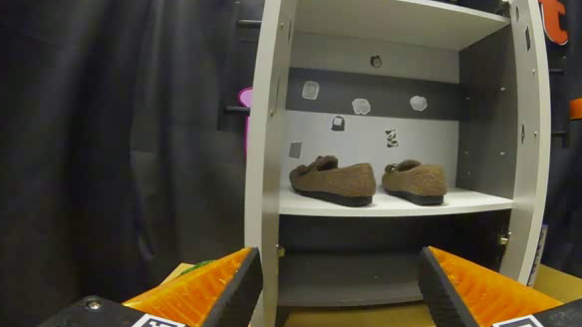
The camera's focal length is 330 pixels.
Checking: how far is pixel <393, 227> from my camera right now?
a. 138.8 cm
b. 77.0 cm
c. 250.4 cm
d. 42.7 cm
b
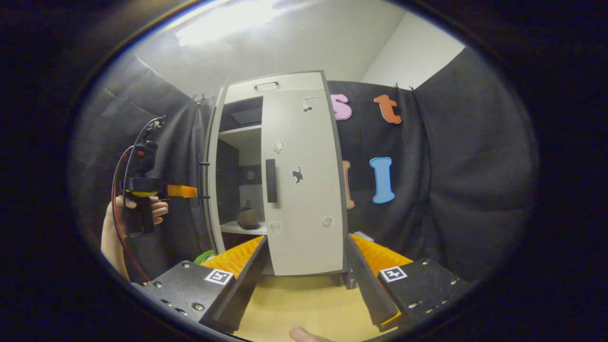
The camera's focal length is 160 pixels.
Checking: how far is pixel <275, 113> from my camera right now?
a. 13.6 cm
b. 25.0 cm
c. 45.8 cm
c
